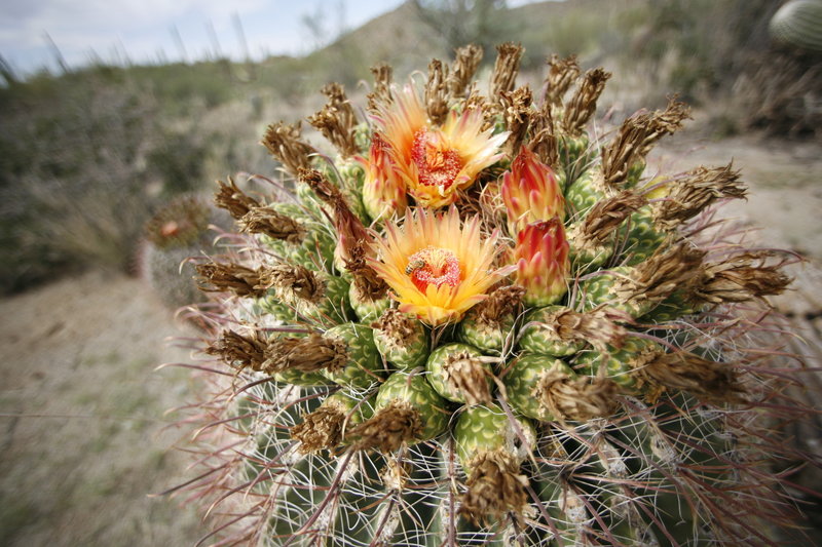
Would the green cactus bud at (x=492, y=462) make it through a 70 millimetres-wide passage?
yes

Is the width of the orange cactus flower at (x=437, y=264) above 26 millimetres?
yes

Whats the length of the brown dried bud at (x=694, y=376)
Answer in mm.
37

Who is nearer to the camera, the brown dried bud at (x=694, y=376) or the orange cactus flower at (x=437, y=264)?
brown dried bud

